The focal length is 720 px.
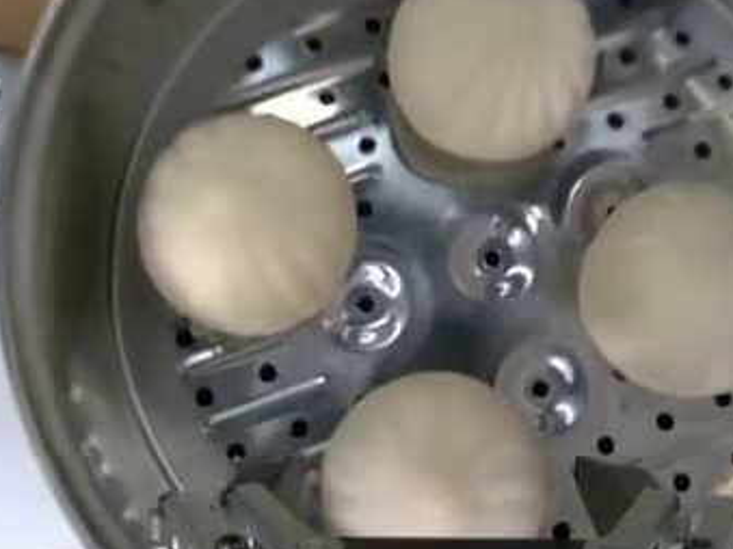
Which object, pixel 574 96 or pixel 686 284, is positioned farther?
pixel 574 96

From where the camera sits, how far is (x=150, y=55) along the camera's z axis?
0.258 m

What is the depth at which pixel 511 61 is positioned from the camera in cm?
24.1

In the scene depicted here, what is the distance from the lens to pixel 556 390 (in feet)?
0.855

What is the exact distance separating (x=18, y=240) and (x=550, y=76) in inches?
6.82

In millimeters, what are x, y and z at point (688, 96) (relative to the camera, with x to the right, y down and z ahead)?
(126, -70, 276)

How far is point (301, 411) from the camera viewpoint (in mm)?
262

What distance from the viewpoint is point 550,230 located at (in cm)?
27.0

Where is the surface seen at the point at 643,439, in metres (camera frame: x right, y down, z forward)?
(0.102, 0.061, 0.256)

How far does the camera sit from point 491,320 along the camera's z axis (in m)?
0.266

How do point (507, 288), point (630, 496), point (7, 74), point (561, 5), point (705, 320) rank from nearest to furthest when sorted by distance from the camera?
point (630, 496), point (705, 320), point (561, 5), point (507, 288), point (7, 74)

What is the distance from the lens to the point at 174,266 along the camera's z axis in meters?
0.228

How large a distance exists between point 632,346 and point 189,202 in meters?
0.153

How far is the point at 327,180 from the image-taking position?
0.783 feet

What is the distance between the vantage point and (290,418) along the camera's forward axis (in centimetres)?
26.2

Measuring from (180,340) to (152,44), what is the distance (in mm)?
105

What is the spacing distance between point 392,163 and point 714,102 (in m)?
0.128

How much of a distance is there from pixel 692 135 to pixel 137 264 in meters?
0.216

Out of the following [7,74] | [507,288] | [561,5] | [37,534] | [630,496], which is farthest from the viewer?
[7,74]

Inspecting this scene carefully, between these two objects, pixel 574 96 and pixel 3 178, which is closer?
pixel 3 178

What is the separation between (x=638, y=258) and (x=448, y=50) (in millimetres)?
95

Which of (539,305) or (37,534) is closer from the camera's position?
(539,305)

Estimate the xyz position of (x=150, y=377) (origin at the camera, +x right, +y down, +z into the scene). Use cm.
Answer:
(-7.7, 3.7, 25.9)
